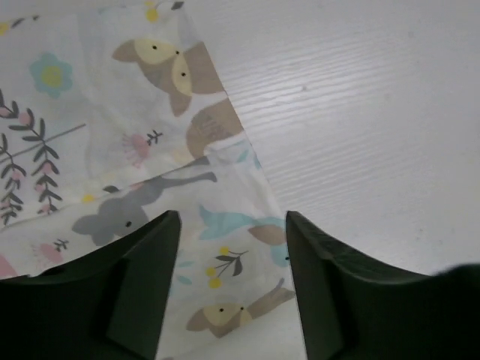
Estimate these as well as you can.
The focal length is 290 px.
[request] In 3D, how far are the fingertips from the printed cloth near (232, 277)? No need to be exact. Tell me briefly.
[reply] About 81 millimeters from the printed cloth near (232, 277).
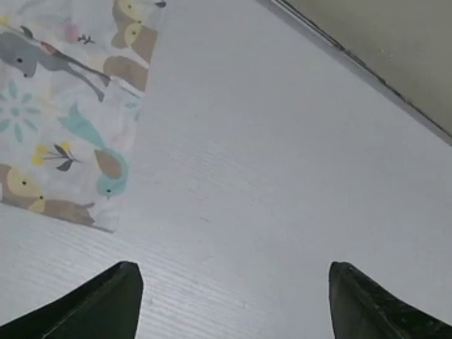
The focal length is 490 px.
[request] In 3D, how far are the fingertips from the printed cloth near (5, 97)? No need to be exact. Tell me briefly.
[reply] About 280 millimeters from the printed cloth near (5, 97).
